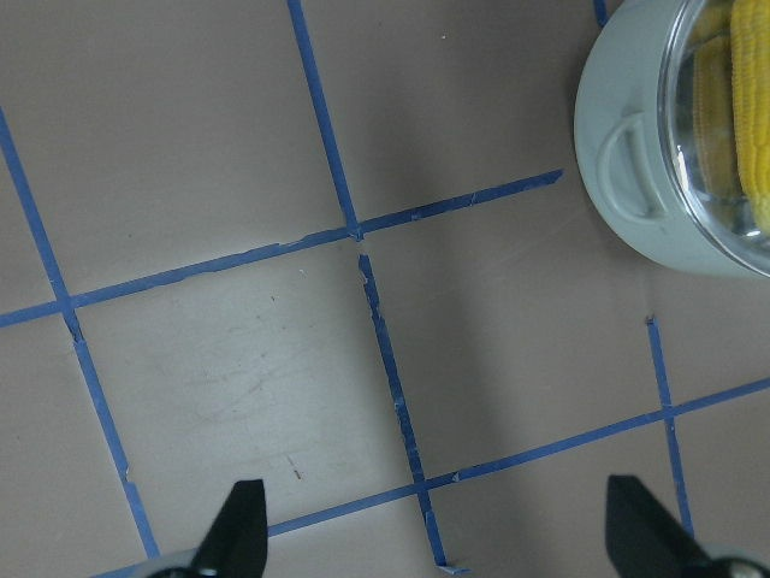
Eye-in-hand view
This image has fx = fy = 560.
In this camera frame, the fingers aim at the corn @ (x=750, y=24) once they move up.
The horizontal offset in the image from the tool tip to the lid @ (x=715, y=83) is 0.24 meters to the right.
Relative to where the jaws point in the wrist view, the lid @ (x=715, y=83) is 0.19 meters up.
